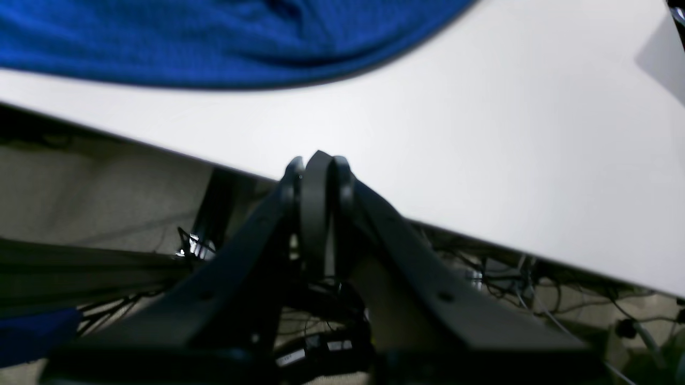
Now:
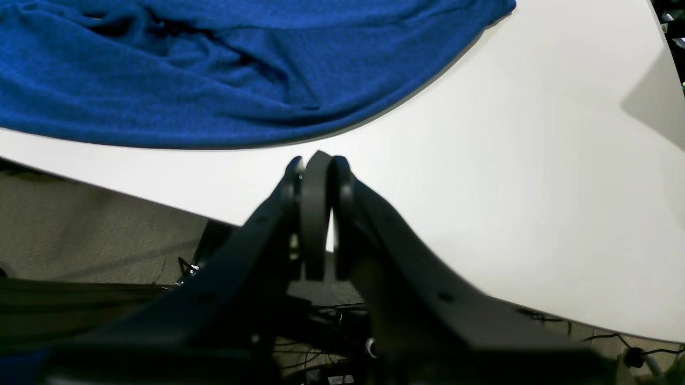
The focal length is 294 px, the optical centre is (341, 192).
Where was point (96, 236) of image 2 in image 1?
[91, 207]
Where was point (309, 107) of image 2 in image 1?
[325, 46]
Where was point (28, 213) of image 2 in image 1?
[18, 184]
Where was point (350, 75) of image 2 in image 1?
[366, 13]
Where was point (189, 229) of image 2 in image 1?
[186, 200]
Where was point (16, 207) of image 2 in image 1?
[6, 177]
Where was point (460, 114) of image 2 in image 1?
[481, 58]
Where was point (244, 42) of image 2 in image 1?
out of view
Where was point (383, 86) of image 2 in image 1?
[402, 26]
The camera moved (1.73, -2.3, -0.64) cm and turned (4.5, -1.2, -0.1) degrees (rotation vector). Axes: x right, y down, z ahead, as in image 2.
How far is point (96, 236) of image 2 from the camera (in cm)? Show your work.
Same point in image 1: (91, 207)
Lens distortion: small
Corrected for the turn = (91, 207) rotated by (-4.5, 1.2, 0.1) degrees = (100, 229)
Parallax in y = 229 - 236 = -7 px, too small to triangulate
Depth by eye ≈ 87.6 cm
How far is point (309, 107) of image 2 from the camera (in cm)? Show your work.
Same point in image 1: (325, 46)
Lens distortion: small
Corrected for the turn = (325, 46) rotated by (-4.5, 1.2, 0.1) degrees = (332, 74)
Parallax in y = 74 - 107 = -33 px
Pixels from centre = 74 - 192 = -118 px
Depth = (focal length × move down - pixels from centre × move ahead) / parallax = (294 × (-2.3) - (-118) × (-0.64)) / (-33) = (-676.2 - 75.52) / (-33) = -751.72 / (-33) = 22.8 cm
